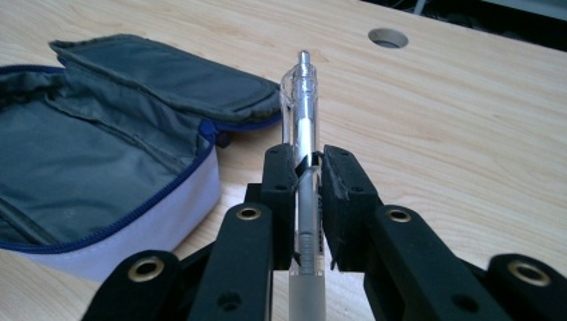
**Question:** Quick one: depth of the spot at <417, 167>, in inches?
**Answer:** roughly 9.2 inches

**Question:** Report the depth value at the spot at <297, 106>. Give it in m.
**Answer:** roughly 0.115 meters

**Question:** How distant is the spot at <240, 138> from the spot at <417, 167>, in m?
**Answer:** roughly 0.148 meters

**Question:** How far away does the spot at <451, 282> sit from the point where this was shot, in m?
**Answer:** roughly 0.050 meters

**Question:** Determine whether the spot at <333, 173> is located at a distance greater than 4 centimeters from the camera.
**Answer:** yes

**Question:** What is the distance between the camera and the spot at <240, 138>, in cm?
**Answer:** roughly 24.7 centimeters

